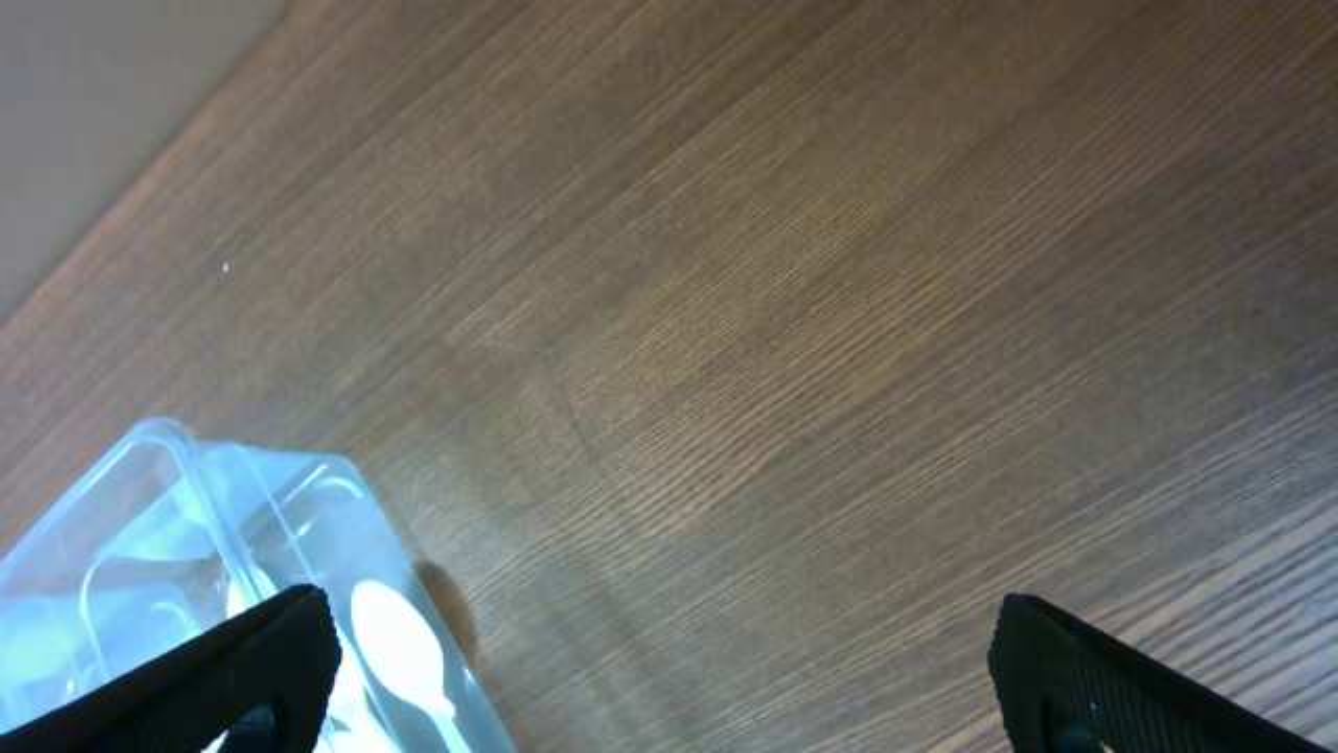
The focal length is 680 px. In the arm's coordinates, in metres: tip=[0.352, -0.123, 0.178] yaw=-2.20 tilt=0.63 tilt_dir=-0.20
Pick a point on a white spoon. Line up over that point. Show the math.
White spoon: pixel (398, 639)
Going straight down, the gripper lands at: (801, 523)
Offset right in the picture ≈ -0.182 m
Offset up in the picture ≈ -0.056 m
Picture right, in the arm's axes = (cos(yaw), sin(yaw)) = (cos(-2.20), sin(-2.20)) = (-0.589, -0.808)
Picture up, in the arm's axes = (-sin(yaw), cos(yaw)) = (0.808, -0.589)
Move = offset right × picture right + offset up × picture up = -0.182 × (-0.589, -0.808) + (-0.056) × (0.808, -0.589) = (0.062, 0.180) m
Target = tip + move = (0.352, -0.123) + (0.062, 0.180) = (0.414, 0.057) m
Distance to move = √(0.062² + 0.180²) = 0.190 m
Lined up to begin with (within 0.02 m)? 0.190 ≥ 0.02, so no
